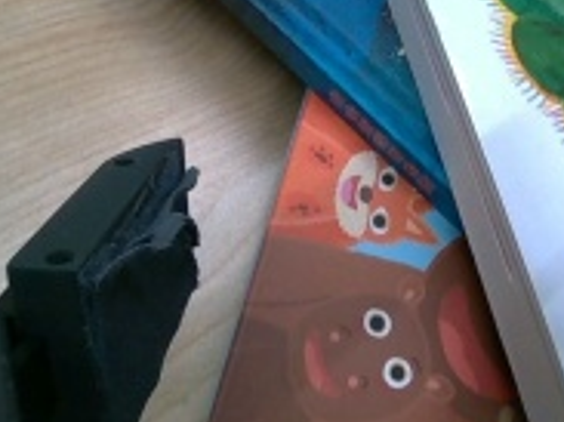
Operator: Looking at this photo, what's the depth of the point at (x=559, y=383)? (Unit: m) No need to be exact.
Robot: 0.11 metres.
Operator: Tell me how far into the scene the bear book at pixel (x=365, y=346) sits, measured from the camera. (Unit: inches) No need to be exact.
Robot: 5 inches.
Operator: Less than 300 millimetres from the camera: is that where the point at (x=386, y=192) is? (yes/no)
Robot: Yes.
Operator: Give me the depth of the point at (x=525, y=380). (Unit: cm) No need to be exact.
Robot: 12 centimetres.
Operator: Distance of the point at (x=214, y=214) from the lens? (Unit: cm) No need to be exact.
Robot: 15 centimetres.
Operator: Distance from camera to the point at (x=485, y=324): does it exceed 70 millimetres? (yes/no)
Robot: Yes.
